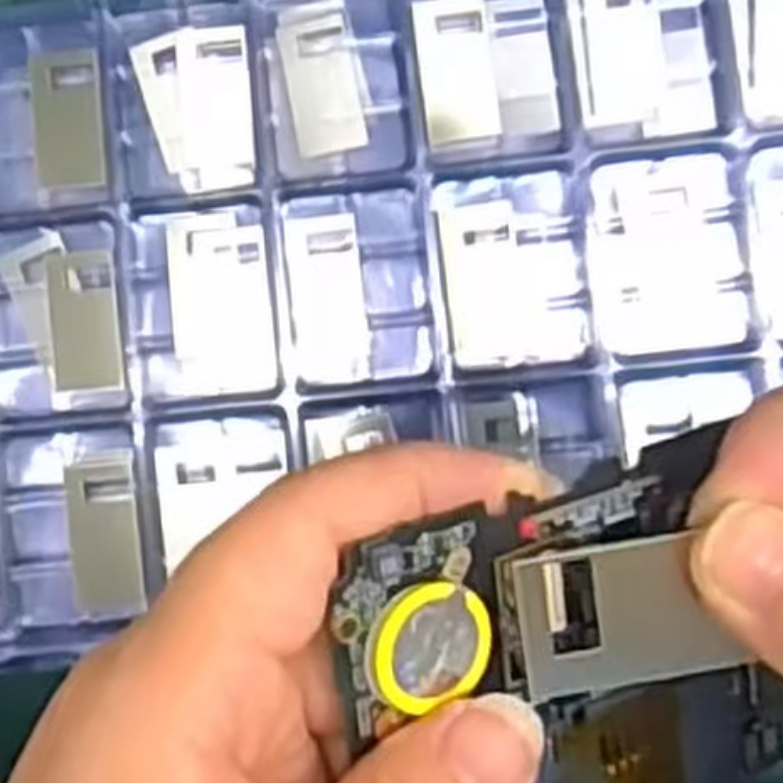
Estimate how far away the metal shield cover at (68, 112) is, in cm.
40.6
